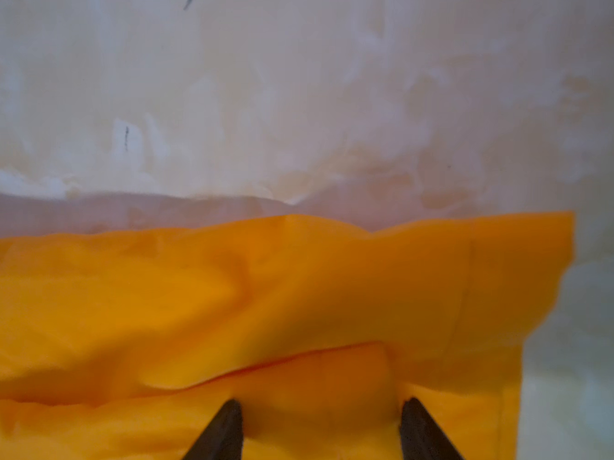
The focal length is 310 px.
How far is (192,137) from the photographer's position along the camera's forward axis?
0.110 metres

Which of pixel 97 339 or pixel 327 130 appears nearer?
pixel 327 130

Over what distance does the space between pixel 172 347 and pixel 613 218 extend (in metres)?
0.149

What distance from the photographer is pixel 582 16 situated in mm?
82

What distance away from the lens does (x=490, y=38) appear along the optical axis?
0.087 m

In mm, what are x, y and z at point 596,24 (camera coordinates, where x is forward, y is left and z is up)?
(82, -78, 52)

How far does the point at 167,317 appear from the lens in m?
0.114

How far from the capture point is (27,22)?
11.5 cm

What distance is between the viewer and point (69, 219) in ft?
0.408

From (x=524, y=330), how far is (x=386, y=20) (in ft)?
0.331

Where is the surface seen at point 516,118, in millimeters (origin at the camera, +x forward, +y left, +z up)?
(89, -62, 31)

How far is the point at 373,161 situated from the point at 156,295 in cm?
8.8

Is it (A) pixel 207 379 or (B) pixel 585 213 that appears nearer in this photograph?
(B) pixel 585 213

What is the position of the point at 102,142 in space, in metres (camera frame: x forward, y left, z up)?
(0.117, 0.074, 0.030)

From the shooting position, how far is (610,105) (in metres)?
0.084

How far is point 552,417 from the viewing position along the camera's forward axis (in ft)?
0.330

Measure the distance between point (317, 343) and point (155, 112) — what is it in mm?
93

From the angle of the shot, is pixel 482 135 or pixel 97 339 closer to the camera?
pixel 482 135

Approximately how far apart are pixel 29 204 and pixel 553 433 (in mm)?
211

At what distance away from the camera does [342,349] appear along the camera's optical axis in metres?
0.104

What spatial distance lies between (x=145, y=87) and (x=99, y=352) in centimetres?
9.5
